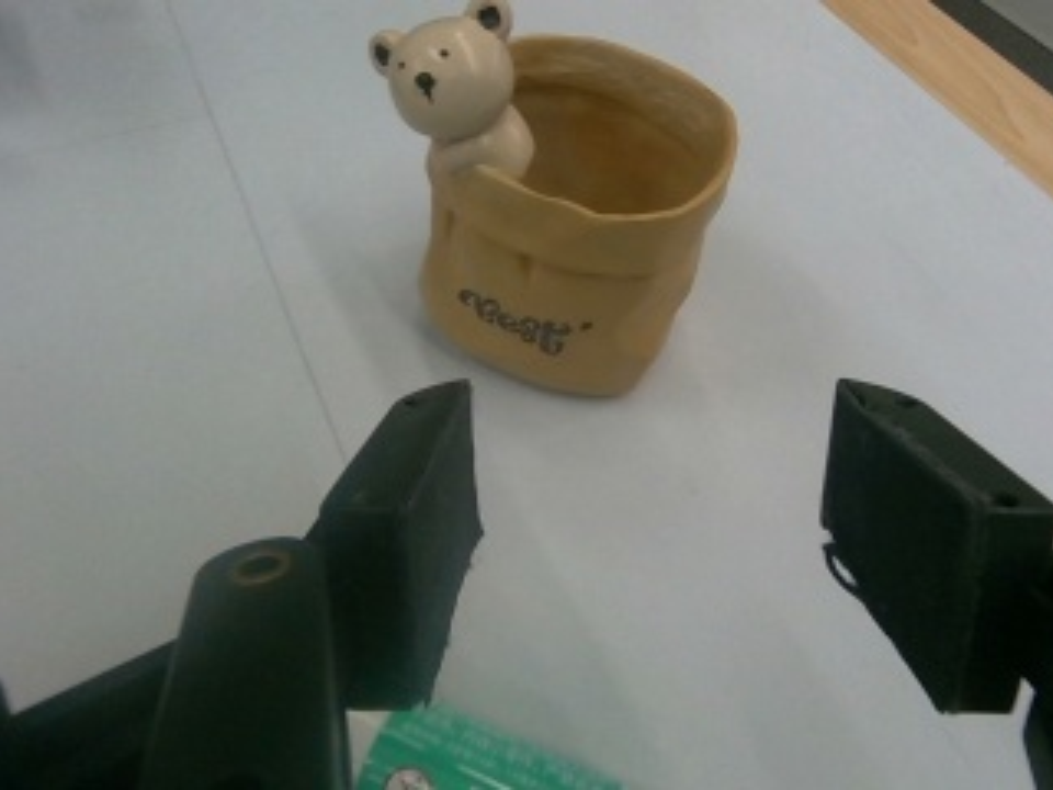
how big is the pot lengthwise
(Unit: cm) ~9.6 centimeters
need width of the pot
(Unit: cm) ~6.3 centimeters
